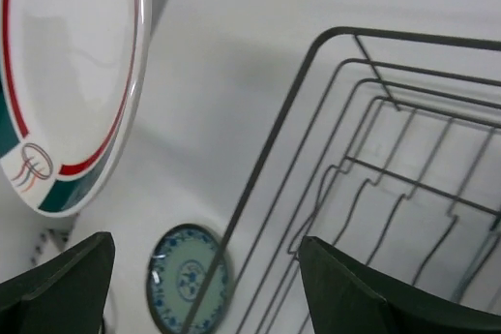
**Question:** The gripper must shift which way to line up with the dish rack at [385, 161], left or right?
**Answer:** right

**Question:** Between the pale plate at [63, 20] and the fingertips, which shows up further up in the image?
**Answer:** the pale plate at [63, 20]

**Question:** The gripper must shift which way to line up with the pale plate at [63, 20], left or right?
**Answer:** left

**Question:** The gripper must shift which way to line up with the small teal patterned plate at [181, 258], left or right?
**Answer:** left

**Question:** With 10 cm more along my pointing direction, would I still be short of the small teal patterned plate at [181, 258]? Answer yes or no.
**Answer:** yes

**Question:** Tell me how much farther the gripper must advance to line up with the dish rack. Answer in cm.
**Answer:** 17.0 cm

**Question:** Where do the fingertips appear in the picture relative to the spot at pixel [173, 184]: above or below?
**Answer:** below

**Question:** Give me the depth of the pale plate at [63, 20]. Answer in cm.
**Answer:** 21.7 cm

